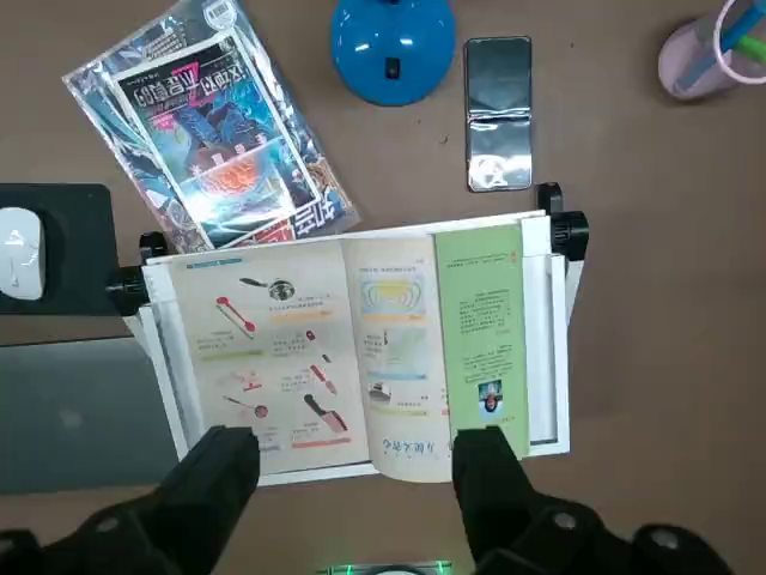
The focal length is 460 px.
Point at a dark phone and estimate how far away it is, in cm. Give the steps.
Position in the image: (496, 114)
Opposite edges: (498, 37), (498, 191)
Span in the image = 191 − 37 = 154 px
Actual span ≈ 16.8 cm
Distance from the camera = focal length × actual span / span in the image = 460 × 16.8 / 154 = 50.2 cm
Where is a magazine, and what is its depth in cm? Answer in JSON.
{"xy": [208, 132], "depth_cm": 51.1}
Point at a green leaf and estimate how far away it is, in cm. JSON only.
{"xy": [486, 324], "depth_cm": 43.6}
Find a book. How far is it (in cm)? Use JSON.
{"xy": [360, 346], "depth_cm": 45.3}
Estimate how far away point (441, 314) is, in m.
0.422
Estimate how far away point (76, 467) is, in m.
0.626
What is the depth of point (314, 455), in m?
0.489
